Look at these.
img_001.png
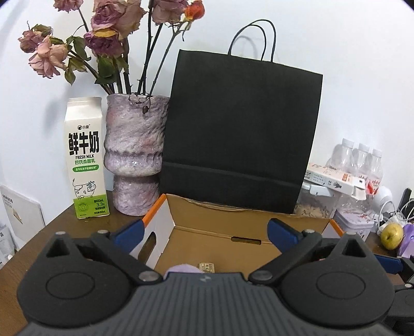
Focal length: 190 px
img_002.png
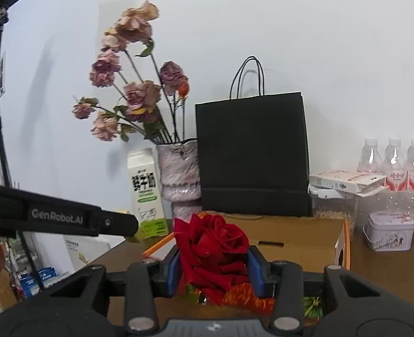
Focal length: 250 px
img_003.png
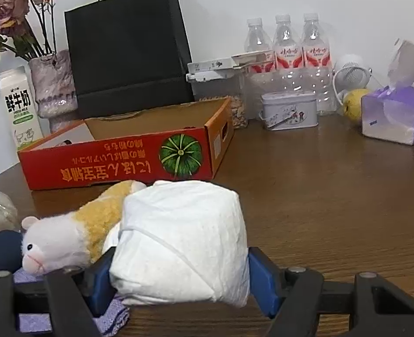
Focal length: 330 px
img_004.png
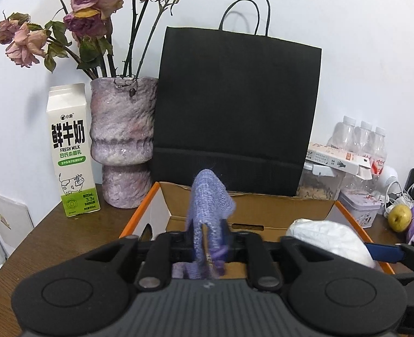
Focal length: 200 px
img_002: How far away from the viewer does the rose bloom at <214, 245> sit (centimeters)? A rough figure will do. 12
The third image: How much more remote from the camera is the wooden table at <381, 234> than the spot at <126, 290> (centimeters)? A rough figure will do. 15
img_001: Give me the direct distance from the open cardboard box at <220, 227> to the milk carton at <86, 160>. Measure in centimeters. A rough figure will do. 28
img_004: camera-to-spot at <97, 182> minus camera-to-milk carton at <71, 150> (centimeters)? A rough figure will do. 11
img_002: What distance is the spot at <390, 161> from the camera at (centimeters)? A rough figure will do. 47
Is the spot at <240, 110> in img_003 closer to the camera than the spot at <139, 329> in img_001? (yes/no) No
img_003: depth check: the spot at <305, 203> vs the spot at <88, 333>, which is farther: spot at <305, 203>
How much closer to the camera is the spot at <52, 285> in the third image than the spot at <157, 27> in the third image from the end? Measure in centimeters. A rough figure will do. 62
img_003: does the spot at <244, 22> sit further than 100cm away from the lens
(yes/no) No
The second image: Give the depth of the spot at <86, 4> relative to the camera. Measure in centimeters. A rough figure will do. 83
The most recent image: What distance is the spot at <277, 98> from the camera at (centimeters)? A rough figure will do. 29
